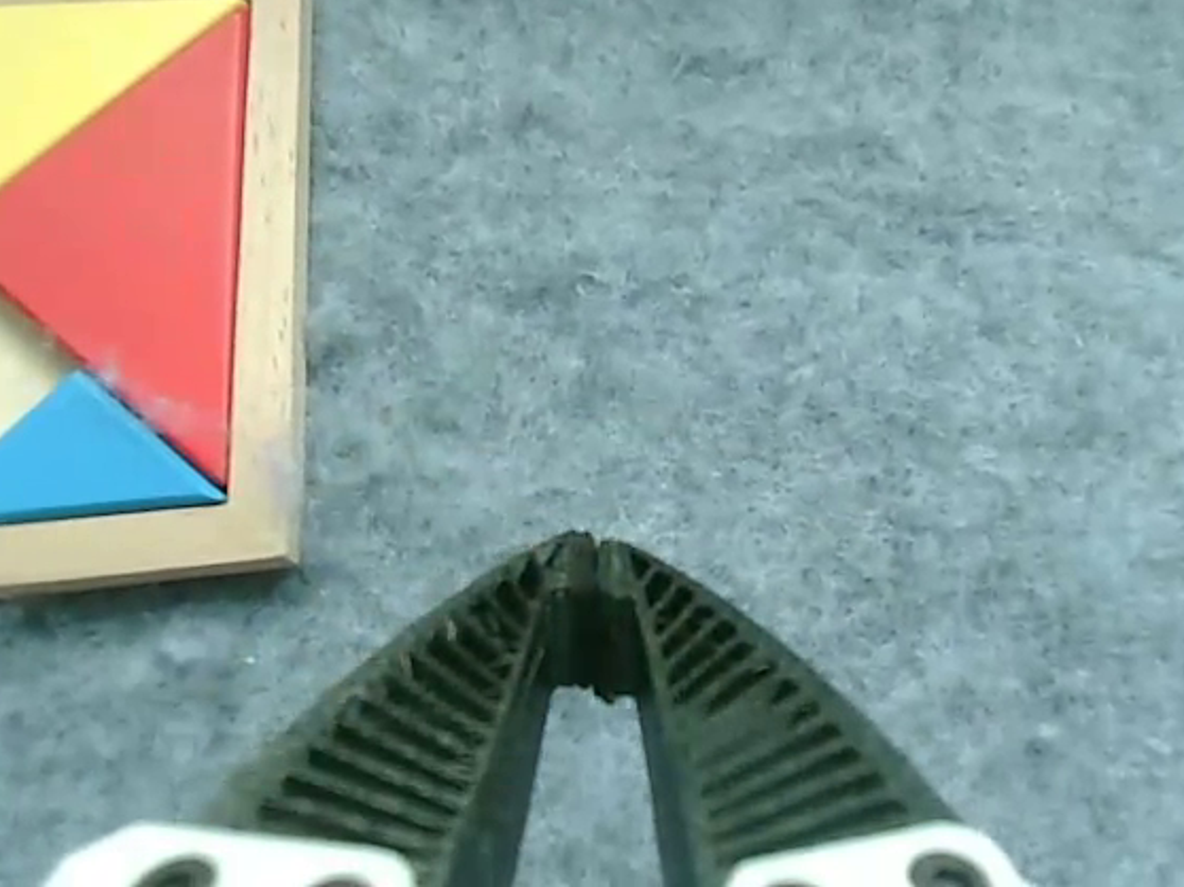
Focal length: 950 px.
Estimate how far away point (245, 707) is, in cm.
14.6
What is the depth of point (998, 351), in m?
0.18
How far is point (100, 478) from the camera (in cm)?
14.9
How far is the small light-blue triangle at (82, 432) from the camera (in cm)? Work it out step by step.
True size ≈ 2.4 cm
Edge pixels: (77, 372), (90, 515)
Apparent size = √((90 - 77)² + (515 - 372)²) = 144 px
Depth = focal length · true size / apparent size = 950 · 2.4 / 144 = 15.8 cm
